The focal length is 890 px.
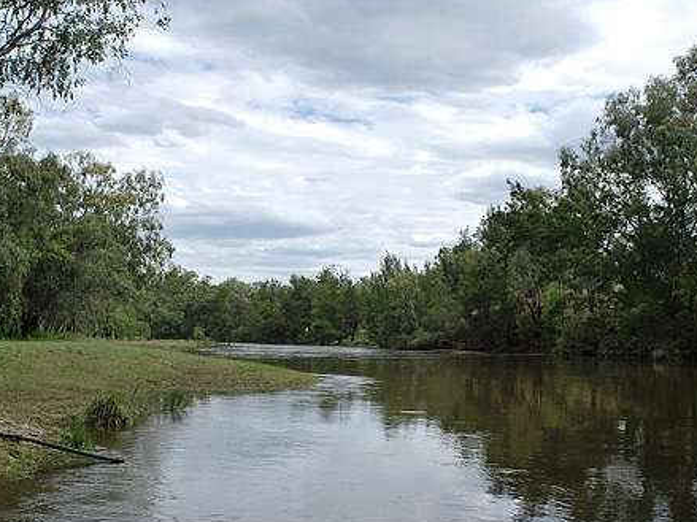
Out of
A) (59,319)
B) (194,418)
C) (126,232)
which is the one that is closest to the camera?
(194,418)

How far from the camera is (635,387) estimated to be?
42.0 meters

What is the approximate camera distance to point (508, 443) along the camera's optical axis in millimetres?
21968

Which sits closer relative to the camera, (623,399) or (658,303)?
(623,399)

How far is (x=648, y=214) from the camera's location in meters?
69.2

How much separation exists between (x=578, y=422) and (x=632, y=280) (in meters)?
47.3

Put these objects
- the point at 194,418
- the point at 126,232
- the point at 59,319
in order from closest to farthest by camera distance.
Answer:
the point at 194,418
the point at 59,319
the point at 126,232

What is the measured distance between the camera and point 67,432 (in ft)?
62.2

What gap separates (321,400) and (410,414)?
497cm

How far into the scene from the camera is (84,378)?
99.6 ft

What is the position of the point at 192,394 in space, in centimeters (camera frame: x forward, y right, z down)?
(3191, -562, 482)

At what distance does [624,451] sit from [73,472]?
41.0 ft

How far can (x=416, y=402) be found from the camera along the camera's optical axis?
32.4 metres

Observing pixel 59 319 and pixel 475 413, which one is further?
pixel 59 319

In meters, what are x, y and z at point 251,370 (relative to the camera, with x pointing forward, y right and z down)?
(43.06, -4.70, 5.32)

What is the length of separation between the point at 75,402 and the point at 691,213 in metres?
54.3

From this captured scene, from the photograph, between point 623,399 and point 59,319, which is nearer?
point 623,399

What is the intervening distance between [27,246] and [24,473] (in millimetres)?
44204

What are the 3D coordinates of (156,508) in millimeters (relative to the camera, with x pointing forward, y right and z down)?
(13371, -2921, 3769)

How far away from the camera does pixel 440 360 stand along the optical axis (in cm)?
7127

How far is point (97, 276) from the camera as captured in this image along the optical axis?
61631 mm

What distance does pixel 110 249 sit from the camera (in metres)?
64.7

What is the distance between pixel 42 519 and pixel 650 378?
42871mm
